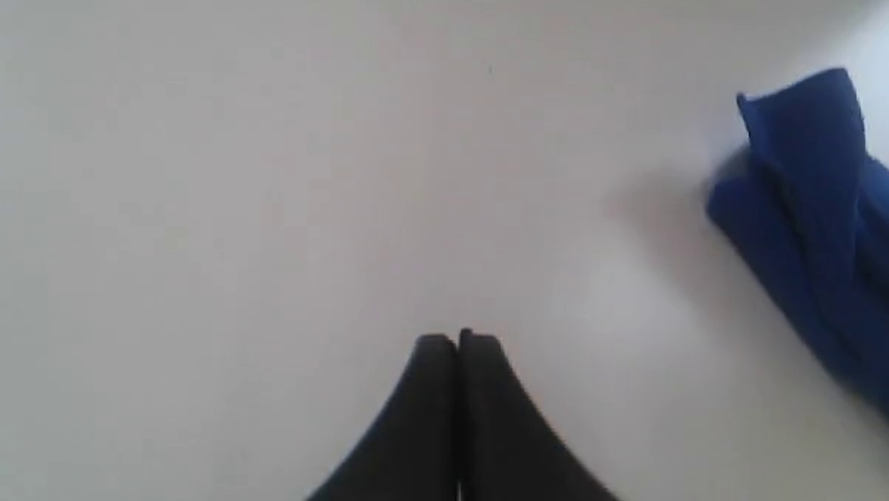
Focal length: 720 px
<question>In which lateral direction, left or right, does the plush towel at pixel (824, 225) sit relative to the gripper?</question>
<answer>right</answer>
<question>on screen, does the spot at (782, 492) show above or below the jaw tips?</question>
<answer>below</answer>
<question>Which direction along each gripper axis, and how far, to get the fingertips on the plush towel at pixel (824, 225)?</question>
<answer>right by 192 mm; down by 75 mm; forward by 245 mm</answer>
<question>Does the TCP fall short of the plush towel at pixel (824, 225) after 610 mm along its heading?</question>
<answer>no</answer>
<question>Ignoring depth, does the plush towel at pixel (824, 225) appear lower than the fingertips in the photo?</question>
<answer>no</answer>
